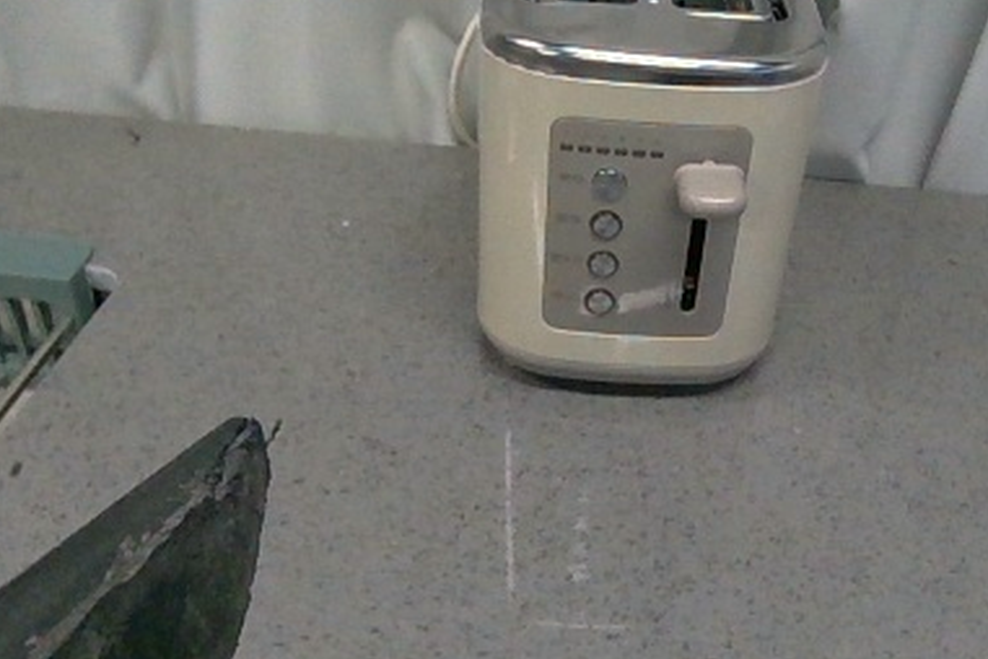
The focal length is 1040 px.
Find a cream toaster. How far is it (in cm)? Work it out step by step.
Pixel: (649, 24)
Opposite edges: (479, 133), (809, 144)
Apparent span = √((809 − 479)² + (144 − 133)²) = 330 px
Physical span ≈ 14.3 cm
Distance = focal length × physical span / apparent span = 1040 × 14.3 / 330 = 45.1 cm
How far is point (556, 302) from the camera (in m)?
0.48
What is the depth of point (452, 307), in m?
0.57
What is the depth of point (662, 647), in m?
0.40
